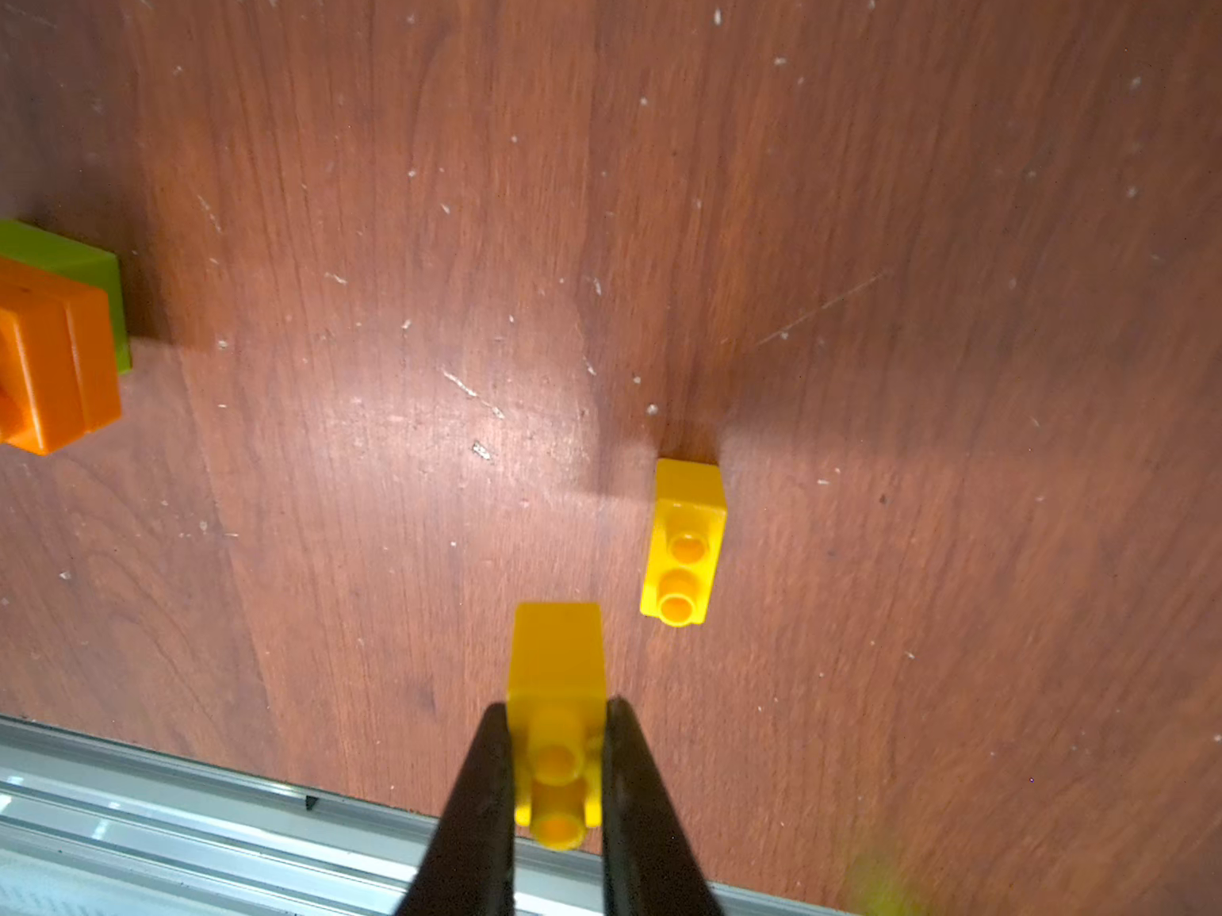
### How wide does the hand have to open to take the small yellow lego brick at <687, 484>?
The small yellow lego brick at <687, 484> has a width of 1.4 centimetres.

### What distance is the tiny yellow lego brick at <555, 686> from the camera at?
Measured from the camera, the tiny yellow lego brick at <555, 686> is 9.1 centimetres away.

### Let me know the depth of the small yellow lego brick at <687, 484>.
The distance from the camera to the small yellow lego brick at <687, 484> is 12.0 centimetres.

